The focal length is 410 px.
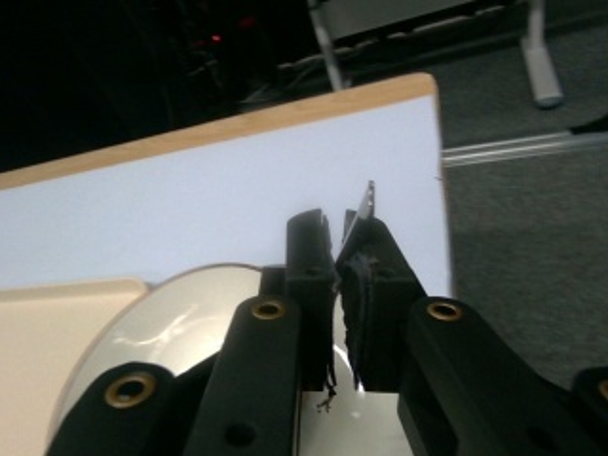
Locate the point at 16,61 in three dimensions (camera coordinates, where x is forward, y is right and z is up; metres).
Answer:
(1.342, -0.964, 0.558)

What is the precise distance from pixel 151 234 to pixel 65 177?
10.45 inches

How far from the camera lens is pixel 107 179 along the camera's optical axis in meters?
0.504

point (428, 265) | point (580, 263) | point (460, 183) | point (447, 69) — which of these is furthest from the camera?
point (447, 69)

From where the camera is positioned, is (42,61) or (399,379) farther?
(42,61)

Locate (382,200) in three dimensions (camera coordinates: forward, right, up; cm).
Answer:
(30.9, 5.9, 2.1)

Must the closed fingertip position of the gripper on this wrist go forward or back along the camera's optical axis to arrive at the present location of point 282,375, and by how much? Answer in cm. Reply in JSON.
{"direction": "back", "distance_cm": 5.5}

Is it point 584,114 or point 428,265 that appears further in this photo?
point 584,114

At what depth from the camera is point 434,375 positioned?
6.3cm

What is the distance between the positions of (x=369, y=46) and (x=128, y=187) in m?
1.881

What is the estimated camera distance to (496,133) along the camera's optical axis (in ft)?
4.204

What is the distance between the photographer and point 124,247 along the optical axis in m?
0.380

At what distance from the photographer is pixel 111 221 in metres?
0.426

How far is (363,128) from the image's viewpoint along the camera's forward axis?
0.390m

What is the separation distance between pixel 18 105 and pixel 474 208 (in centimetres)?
152.7

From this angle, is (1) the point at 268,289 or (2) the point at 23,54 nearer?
(1) the point at 268,289

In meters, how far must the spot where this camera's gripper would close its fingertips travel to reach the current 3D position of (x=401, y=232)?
0.179

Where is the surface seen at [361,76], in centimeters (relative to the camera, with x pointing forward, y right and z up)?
(184.8, 25.8, 67.5)

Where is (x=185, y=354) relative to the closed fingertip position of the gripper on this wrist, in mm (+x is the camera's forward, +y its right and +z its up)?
(80, -62, -51)

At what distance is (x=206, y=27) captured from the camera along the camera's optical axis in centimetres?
196.1

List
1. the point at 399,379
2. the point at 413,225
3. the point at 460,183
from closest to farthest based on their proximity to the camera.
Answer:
1. the point at 399,379
2. the point at 413,225
3. the point at 460,183

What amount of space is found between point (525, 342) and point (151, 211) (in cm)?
76.6

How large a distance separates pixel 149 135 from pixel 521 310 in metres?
1.402

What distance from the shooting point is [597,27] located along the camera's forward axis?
152.6cm

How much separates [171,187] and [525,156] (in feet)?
3.592

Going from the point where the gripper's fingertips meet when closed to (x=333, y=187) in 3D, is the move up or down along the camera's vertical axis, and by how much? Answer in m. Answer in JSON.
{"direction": "up", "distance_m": 0.042}

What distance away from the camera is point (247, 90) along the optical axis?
2109 mm
